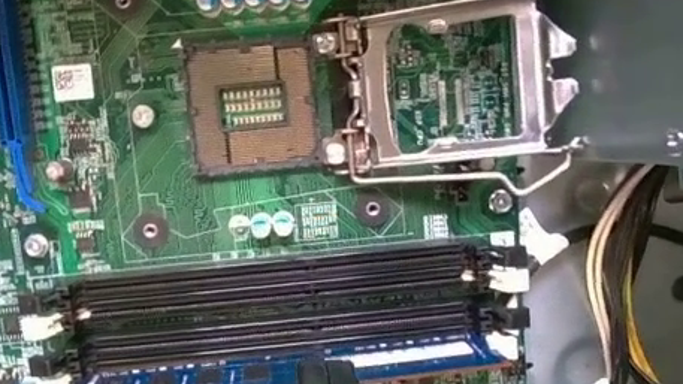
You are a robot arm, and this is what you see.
(1) Looking at the picture, what's the actual width of the processor socket at (254, 106)? A rough figure will do. Reply in plain English.
Solution: The real width of the processor socket at (254, 106) is roughly 40 mm.
(2) Give the depth of the ram at (254, 378) relative to the camera. A rough figure will do. Reply in plain English.
Solution: The distance between the lens and the ram at (254, 378) is 185 mm.
